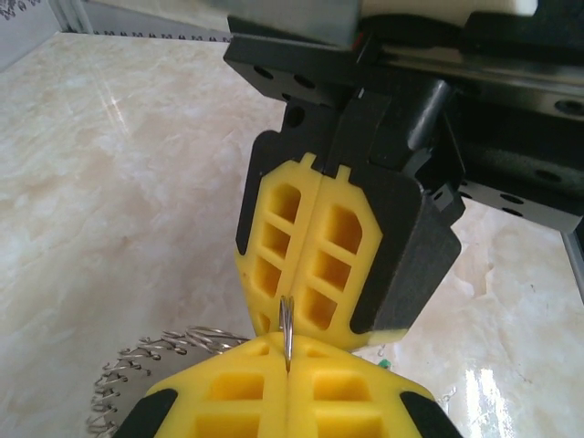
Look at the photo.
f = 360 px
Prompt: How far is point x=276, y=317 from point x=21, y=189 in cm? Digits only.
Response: 37.0

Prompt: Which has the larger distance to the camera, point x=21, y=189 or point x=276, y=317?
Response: point x=21, y=189

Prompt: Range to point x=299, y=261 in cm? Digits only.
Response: 9.7

